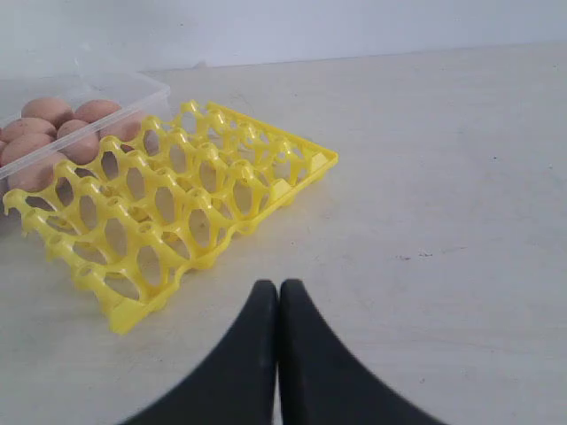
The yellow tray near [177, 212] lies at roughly 363 mm from the camera.
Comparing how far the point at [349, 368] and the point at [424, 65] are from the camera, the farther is the point at [424, 65].
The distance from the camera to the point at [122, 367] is 290 mm.
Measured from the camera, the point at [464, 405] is 249 mm away.
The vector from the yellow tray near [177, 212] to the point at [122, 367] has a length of 124 mm.
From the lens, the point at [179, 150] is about 439 mm away.
